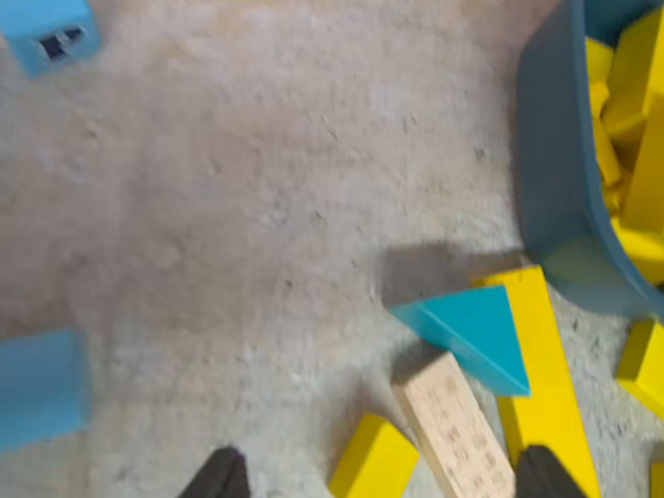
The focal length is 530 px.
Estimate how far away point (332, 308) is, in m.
0.214
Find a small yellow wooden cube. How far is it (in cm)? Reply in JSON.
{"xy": [374, 481], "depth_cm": 18.3}
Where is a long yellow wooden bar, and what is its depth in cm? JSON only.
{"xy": [540, 362], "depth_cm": 22.1}
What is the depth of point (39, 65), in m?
0.197
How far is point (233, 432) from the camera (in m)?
0.190
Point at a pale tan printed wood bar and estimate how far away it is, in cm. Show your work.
Position in the image: (461, 461)
Endpoints: (437, 482), (502, 448)
Apparent span = sqrt((502 - 437)**2 + (482 - 448)**2) = 73 px
True span ~ 2.8 cm
Distance from the camera = focal length * true span / apparent span = 530 * 2.8 / 73 = 20.3 cm
